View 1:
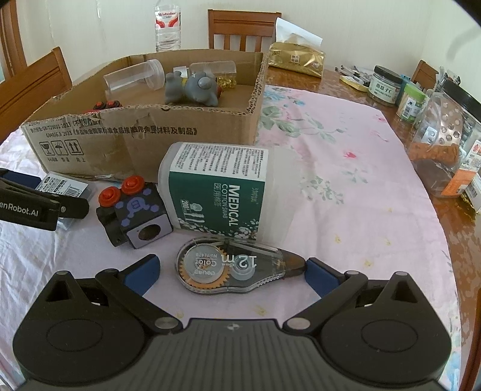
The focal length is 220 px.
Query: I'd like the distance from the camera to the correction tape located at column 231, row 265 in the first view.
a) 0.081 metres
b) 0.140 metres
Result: b)
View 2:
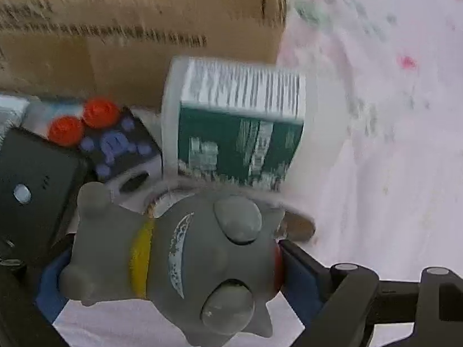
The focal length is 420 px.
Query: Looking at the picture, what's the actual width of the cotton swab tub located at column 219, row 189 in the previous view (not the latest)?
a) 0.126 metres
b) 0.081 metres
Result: b)
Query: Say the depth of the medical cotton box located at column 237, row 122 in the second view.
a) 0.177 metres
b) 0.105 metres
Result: a)
